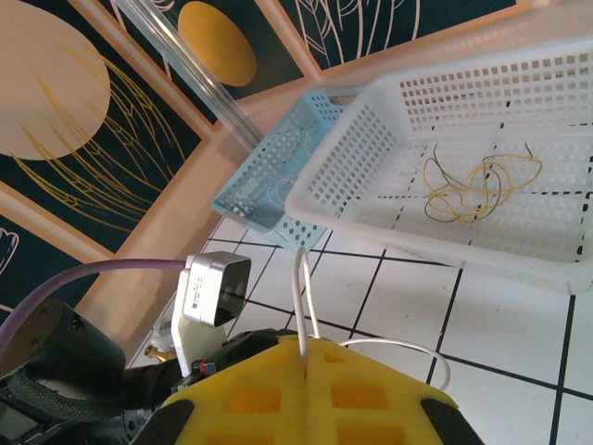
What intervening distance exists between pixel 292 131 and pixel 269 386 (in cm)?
67.4

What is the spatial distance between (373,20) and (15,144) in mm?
592

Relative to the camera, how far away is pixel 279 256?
586mm

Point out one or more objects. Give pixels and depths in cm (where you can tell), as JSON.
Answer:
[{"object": "blue basket", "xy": [277, 166], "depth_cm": 70.7}, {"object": "white cable", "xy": [297, 289]}, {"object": "white basket", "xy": [371, 158], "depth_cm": 53.8}]

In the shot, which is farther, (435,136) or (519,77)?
(435,136)

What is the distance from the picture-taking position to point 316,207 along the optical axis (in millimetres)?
487

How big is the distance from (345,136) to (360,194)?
85 mm

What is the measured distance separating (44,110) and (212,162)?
0.328m

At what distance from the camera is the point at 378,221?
502mm

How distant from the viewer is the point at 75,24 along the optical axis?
635 millimetres

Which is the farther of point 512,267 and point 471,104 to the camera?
point 471,104

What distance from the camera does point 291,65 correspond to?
2.201 feet

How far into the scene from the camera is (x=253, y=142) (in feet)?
2.927

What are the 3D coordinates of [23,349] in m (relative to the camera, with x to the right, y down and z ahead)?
(-0.152, 0.069, 0.202)

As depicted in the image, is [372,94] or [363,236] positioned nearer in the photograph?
[363,236]

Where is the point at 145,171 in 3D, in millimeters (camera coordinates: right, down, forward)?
(-303, -111, 732)

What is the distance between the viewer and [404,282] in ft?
1.394

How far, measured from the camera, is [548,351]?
0.305m
